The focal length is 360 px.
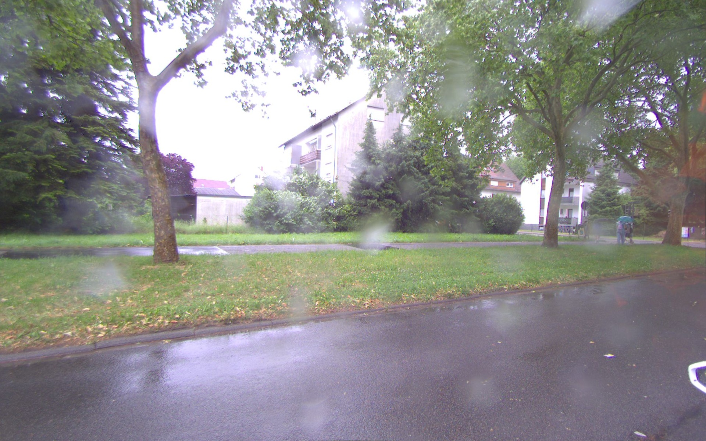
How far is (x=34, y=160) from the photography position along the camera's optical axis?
52.4 feet

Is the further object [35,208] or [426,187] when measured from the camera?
[426,187]

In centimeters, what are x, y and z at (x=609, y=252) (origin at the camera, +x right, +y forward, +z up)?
(1019, 1455, -114)

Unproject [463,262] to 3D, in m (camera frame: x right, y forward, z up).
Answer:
(2.98, 10.00, -1.06)

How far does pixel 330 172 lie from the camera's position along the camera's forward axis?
115ft

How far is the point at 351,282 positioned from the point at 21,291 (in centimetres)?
522

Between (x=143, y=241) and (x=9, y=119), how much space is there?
1101 centimetres

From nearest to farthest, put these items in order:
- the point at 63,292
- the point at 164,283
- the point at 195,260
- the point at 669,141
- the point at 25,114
the point at 63,292, the point at 164,283, the point at 195,260, the point at 25,114, the point at 669,141

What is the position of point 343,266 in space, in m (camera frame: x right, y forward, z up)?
(-0.29, 8.79, -1.01)

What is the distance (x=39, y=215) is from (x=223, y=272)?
52.5ft

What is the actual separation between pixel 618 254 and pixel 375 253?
10508 millimetres

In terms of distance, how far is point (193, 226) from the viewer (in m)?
22.1

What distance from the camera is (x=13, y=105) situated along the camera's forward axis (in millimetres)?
16356

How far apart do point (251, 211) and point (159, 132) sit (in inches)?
665

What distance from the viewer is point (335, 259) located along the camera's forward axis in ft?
32.0

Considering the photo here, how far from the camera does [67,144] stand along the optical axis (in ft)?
62.1

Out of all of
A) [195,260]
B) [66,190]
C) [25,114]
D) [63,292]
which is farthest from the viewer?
[25,114]

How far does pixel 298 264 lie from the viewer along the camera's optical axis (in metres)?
8.68

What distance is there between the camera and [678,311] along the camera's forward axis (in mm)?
6296

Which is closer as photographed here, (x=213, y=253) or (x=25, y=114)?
(x=213, y=253)

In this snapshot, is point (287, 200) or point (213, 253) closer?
point (213, 253)

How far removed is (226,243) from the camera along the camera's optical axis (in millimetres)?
12610

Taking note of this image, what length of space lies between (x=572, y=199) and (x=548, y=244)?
40276 mm
